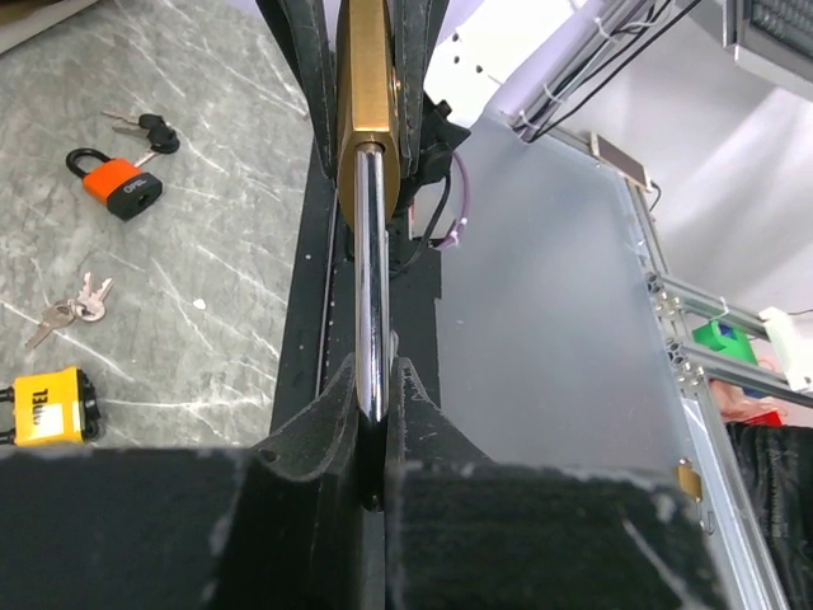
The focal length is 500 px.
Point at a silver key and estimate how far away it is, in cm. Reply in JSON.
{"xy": [57, 317], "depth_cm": 35.4}
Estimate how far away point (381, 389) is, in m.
0.104
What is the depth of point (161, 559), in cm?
3.1
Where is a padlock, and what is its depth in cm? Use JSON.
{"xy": [125, 189], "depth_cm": 40.0}
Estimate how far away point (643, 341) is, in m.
0.688
